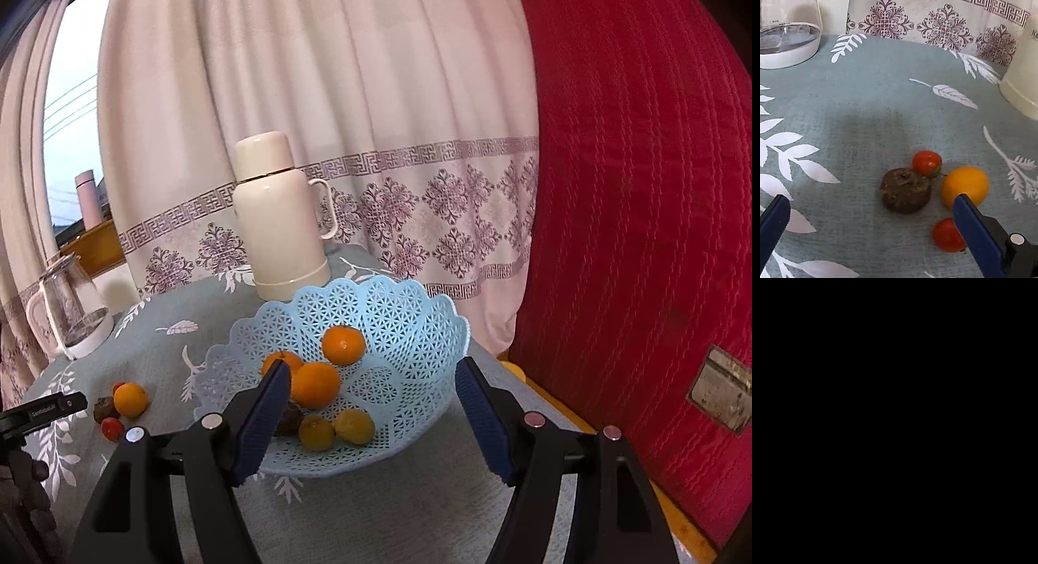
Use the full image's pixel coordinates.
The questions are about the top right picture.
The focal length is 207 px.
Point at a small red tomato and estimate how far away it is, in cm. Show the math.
Position in the image: (926, 163)
Edges: (912, 158), (941, 168)
Size in pixels = sqrt((941 - 912)^2 + (168 - 158)^2) = 31 px
Physical size: about 2.7 cm
Distance = focal length * physical size / size in pixels = 207 * 2.7 / 31 = 18.0 cm
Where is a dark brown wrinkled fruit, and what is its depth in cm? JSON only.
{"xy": [905, 190], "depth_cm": 15.4}
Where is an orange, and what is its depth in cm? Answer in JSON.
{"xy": [965, 186], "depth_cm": 15.0}
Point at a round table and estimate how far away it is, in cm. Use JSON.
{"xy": [838, 107], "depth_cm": 24.2}
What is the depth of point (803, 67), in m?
0.309
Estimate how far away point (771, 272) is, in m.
0.112
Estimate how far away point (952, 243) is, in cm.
12.6
